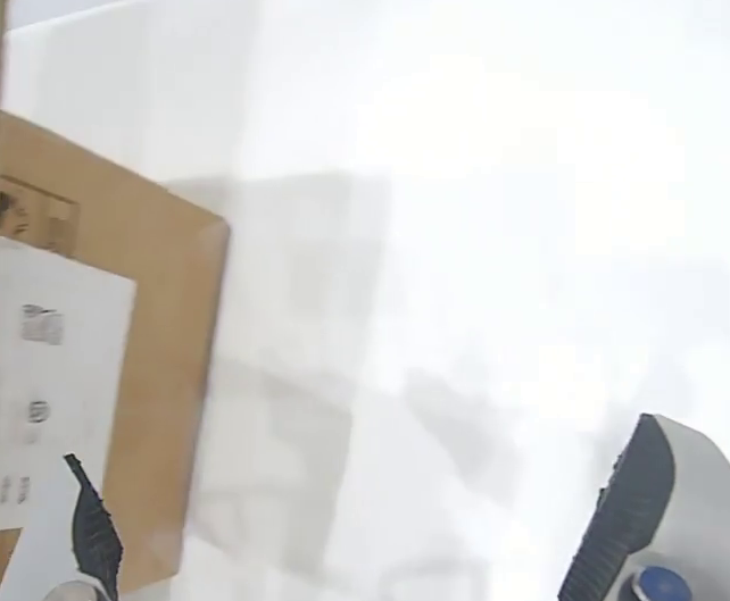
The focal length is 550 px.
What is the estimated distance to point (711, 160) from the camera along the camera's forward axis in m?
0.241

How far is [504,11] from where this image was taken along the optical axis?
29.9 cm

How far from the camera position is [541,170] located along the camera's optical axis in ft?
0.902

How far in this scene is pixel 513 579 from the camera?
24.5cm

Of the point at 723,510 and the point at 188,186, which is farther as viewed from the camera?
the point at 188,186

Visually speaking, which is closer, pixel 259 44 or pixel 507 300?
pixel 507 300

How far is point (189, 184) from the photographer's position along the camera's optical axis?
384 millimetres

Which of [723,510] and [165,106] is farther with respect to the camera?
[165,106]

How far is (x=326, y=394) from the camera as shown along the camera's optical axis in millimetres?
310

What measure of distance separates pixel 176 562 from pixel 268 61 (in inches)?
12.70

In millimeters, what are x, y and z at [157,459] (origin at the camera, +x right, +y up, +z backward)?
(-125, -97, -322)

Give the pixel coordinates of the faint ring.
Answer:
(440,589)

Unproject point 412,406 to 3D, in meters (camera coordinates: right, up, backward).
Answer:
(0.024, -0.058, -0.284)

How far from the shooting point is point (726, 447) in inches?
8.51

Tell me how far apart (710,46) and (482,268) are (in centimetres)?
13.8

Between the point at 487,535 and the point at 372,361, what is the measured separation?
10.8 centimetres

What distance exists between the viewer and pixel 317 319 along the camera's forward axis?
12.61 inches

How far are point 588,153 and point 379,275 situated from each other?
0.390ft
